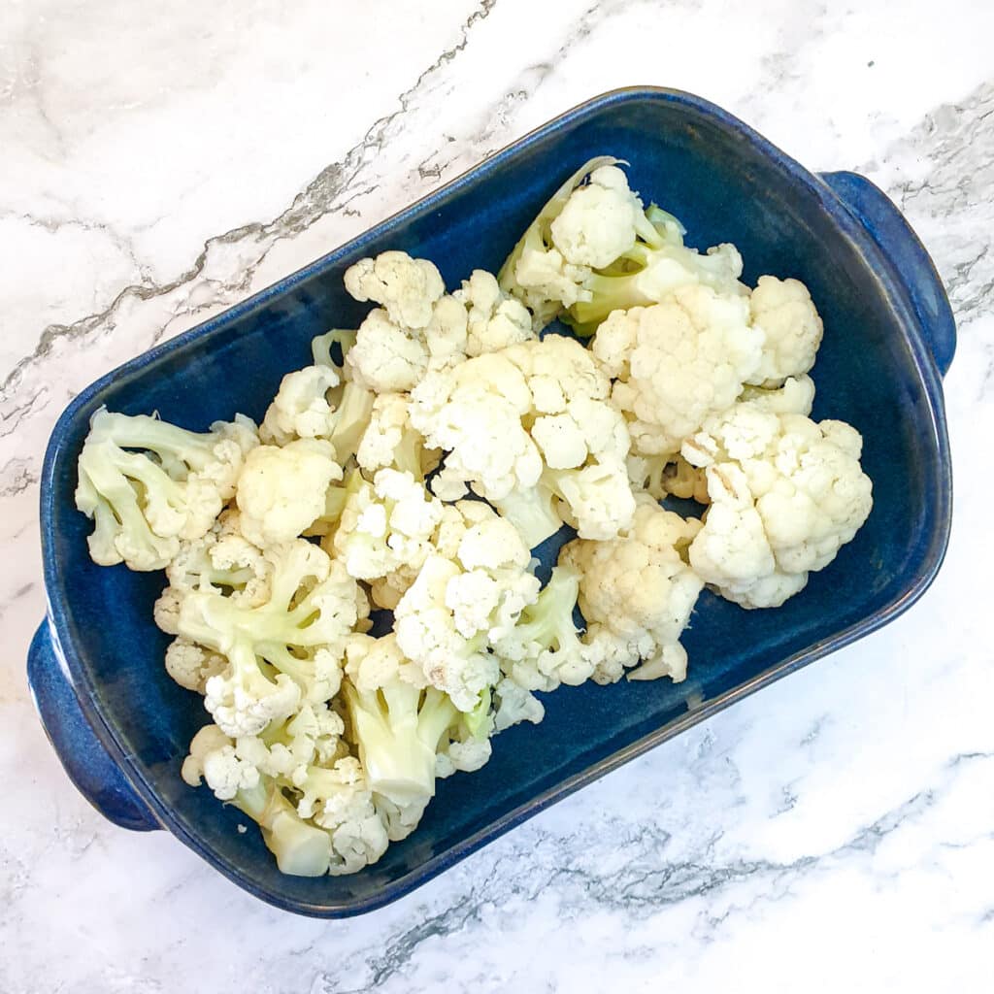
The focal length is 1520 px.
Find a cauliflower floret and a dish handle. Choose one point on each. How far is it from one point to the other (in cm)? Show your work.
Cauliflower floret: at (608, 254), depth ~ 47.1 cm
Dish handle: at (80, 741), depth ~ 46.5 cm
Difference across the image ~ 22.1 cm
Depth difference = 47.1 - 46.5 = 0.6 cm
Straight-line distance = sqrt(difference across the image**2 + depth difference**2) = sqrt(22.1**2 + 0.6**2) = 22.1 cm
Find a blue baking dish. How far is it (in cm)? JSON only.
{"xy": [584, 720], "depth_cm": 49.9}
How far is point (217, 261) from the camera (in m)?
0.517
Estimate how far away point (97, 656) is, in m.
0.461
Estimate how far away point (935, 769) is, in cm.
53.0
